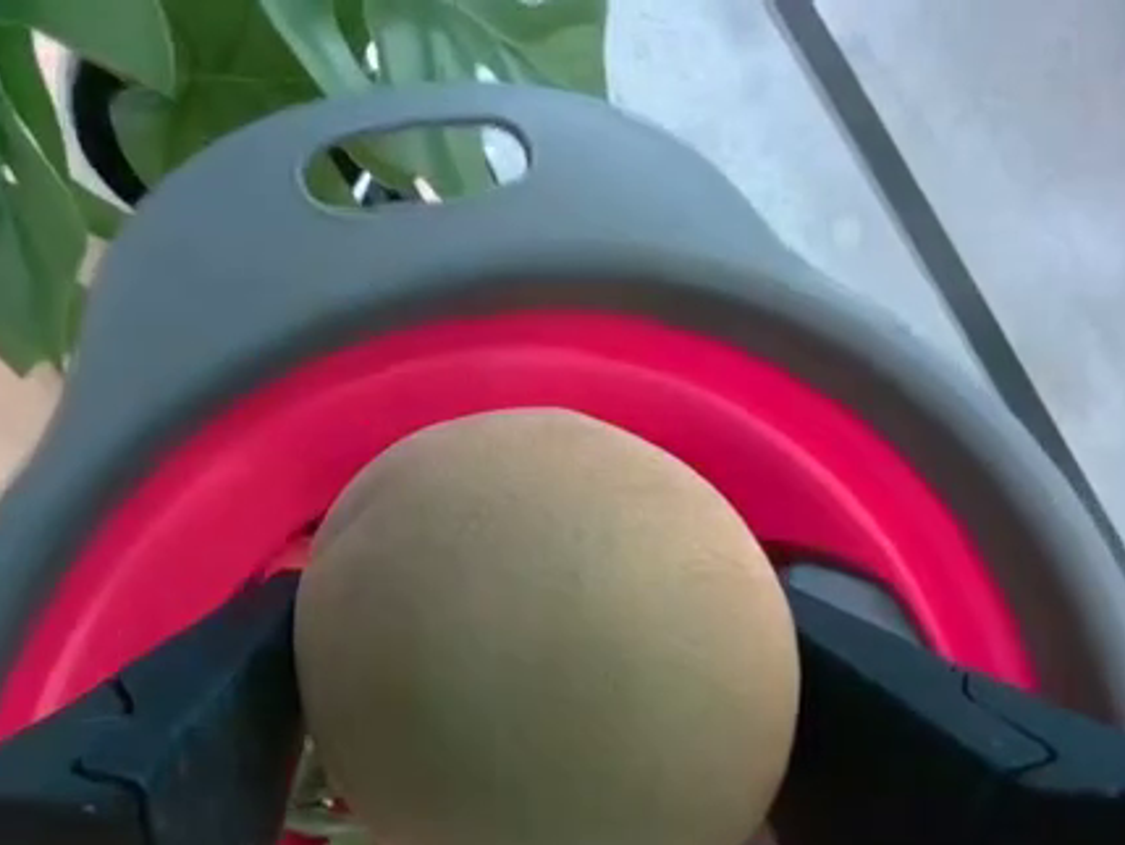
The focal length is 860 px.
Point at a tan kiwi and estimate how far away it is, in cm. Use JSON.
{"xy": [549, 644], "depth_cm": 7.3}
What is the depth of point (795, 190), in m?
1.44
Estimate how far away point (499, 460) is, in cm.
8.1
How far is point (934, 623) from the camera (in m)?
0.16
